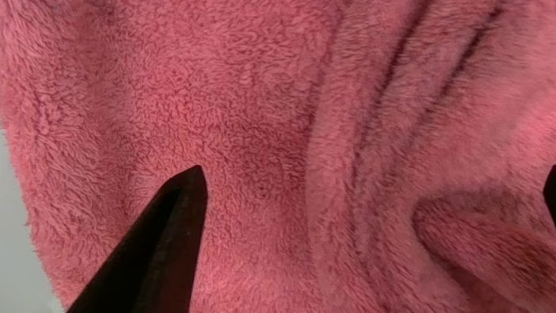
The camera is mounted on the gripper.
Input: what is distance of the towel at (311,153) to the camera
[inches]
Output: 6.0in
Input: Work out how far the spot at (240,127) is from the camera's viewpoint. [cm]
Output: 16.2cm
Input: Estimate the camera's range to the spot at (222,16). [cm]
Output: 15.7cm
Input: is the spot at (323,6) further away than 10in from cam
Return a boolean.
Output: False
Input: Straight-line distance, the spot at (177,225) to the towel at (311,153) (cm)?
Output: 6.2cm
